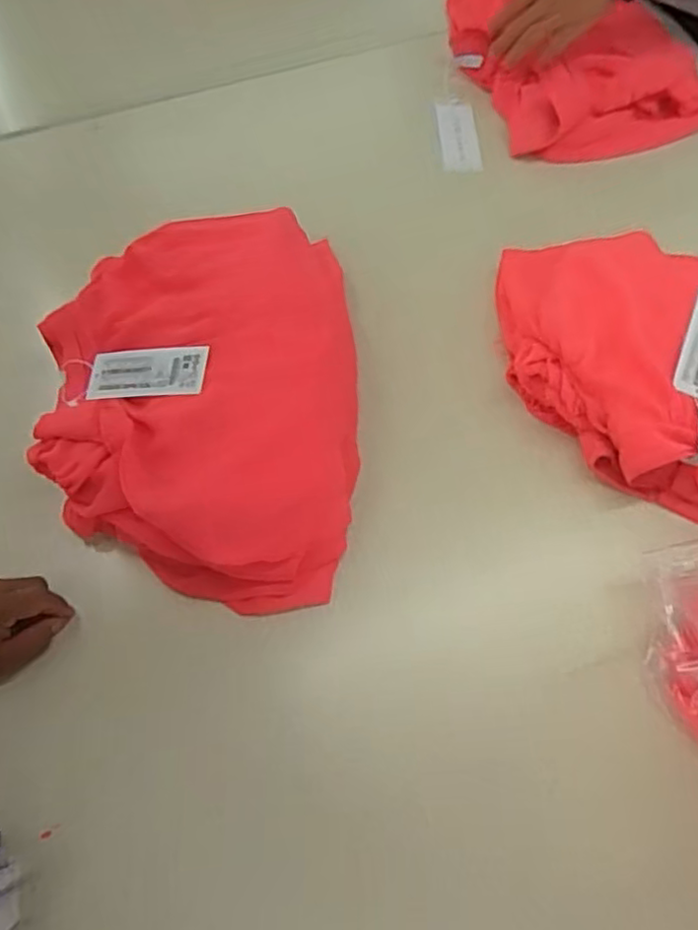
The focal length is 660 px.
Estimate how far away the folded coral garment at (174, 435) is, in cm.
64.6
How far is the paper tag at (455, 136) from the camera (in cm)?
87.5
